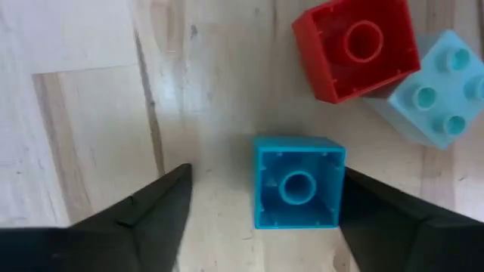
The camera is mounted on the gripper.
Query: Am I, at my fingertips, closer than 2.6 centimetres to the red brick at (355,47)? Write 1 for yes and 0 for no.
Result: 0
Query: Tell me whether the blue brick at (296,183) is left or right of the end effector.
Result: right
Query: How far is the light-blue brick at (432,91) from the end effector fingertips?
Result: ~0.071 metres
